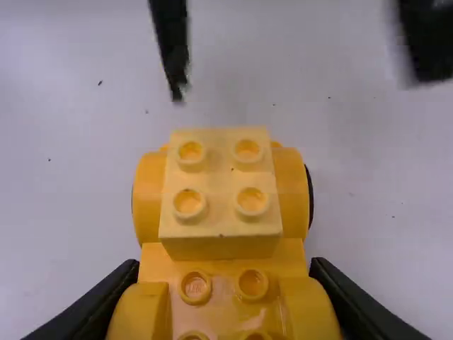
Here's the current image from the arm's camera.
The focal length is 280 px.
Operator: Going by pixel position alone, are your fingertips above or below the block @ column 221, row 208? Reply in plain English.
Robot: The fingertips appear below the block @ column 221, row 208 in the picture.
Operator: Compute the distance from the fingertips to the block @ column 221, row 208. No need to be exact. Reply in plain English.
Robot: My estimate: 3 cm.
